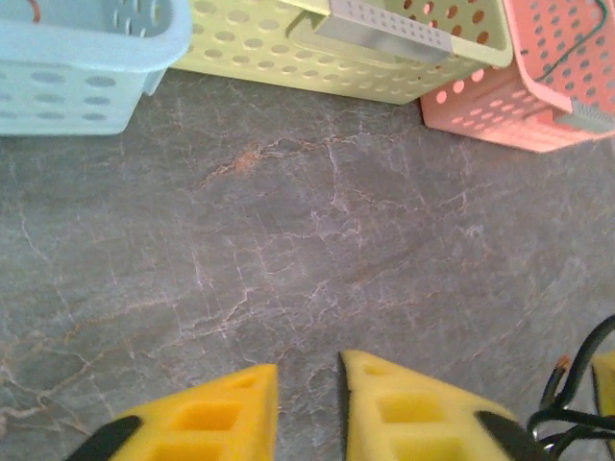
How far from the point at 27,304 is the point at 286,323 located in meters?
0.12

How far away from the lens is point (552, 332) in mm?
350

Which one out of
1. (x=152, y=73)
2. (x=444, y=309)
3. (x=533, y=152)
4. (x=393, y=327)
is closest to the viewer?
(x=152, y=73)

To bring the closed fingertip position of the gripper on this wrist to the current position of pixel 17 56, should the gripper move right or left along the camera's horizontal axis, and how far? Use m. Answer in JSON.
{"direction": "left", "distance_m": 0.067}

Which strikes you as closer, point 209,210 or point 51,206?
point 51,206

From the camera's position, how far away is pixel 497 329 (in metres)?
0.31

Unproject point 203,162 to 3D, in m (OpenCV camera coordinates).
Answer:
(-0.052, -0.036, 0.197)

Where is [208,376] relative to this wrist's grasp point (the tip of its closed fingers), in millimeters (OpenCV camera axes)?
(-46, 34, 85)

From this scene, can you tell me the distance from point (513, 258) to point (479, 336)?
0.09 m

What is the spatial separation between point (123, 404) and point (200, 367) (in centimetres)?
3.5

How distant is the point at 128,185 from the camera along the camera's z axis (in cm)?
17.6

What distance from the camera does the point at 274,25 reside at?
16.6cm

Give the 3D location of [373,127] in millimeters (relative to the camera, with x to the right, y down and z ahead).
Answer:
(51, -75, 271)

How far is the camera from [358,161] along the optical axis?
0.26 meters

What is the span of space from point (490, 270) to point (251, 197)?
0.22 meters

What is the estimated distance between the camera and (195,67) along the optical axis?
0.20 metres

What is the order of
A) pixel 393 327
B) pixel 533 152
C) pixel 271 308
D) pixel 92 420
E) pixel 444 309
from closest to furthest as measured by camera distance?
pixel 92 420
pixel 271 308
pixel 393 327
pixel 444 309
pixel 533 152

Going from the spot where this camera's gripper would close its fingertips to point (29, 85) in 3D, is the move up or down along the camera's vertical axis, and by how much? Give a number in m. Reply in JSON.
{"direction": "up", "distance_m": 0.080}

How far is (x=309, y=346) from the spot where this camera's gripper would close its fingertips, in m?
0.12

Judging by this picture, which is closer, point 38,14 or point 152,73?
point 152,73

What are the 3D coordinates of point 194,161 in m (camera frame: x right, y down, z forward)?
(-0.056, -0.036, 0.195)

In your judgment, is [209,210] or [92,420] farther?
[209,210]

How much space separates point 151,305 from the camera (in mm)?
171

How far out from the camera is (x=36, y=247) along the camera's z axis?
0.499 ft

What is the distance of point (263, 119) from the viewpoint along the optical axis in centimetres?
22.3

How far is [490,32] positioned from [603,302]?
1.163ft
